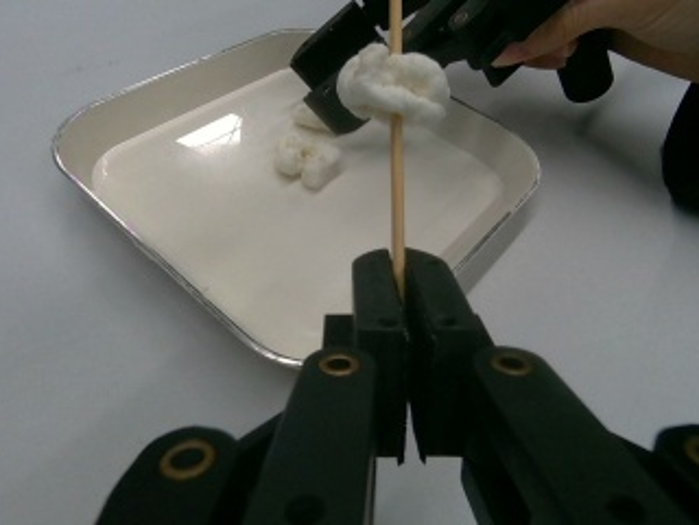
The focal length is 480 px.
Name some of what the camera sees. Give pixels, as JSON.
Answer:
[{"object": "thin wooden skewer", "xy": [396, 184]}]

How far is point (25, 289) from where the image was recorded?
0.152 meters

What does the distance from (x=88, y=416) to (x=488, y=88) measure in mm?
247

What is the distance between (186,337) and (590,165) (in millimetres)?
203

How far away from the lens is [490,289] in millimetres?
177

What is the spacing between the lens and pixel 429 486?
13.1 centimetres

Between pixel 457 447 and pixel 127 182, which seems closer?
pixel 457 447

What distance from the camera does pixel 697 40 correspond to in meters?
0.185

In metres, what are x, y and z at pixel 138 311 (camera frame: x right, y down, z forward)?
(-0.068, 0.016, 0.152)

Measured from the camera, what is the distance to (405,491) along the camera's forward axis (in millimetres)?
129

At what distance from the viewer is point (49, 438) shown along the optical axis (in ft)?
0.411

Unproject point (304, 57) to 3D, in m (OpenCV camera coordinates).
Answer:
(-0.020, -0.092, 0.213)

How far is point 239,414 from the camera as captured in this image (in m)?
0.136

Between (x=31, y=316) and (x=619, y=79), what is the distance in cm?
32.9

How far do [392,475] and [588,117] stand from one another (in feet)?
0.739

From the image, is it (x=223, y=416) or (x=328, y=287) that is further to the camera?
(x=328, y=287)

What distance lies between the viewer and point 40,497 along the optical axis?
0.117m

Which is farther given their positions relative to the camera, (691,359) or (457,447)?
(691,359)
